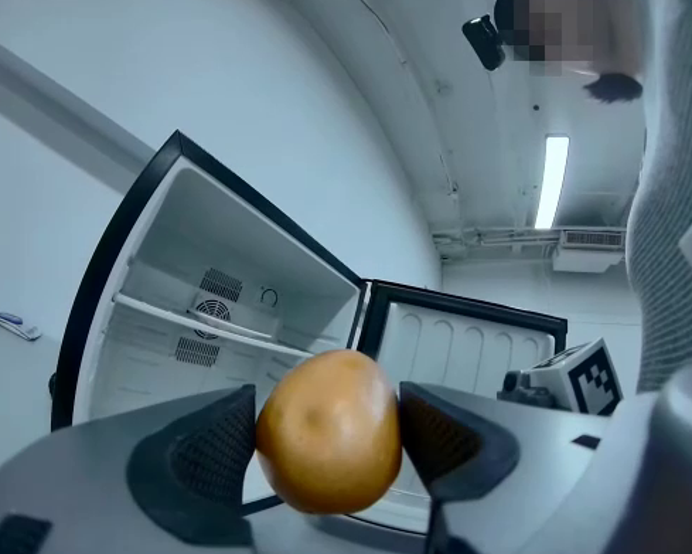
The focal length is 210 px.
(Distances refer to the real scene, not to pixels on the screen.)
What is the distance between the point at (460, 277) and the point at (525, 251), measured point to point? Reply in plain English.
Straight line: 1.22 m.
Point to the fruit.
(329, 431)
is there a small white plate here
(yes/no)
no
